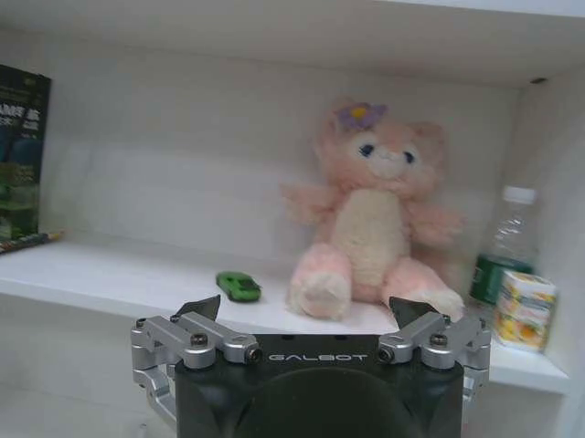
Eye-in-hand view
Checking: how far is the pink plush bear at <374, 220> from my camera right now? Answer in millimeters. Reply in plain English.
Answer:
467 mm from the camera.
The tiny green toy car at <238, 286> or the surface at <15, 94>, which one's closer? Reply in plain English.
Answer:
the tiny green toy car at <238, 286>
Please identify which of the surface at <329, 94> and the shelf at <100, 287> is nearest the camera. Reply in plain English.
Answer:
The shelf at <100, 287> is in front.
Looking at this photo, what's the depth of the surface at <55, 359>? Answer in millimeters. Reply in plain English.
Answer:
Roughly 698 mm.
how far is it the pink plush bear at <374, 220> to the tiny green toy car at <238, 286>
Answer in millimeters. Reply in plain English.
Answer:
It comes to 193 mm.
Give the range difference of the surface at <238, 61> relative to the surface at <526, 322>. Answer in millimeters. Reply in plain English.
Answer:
Approximately 175 mm.
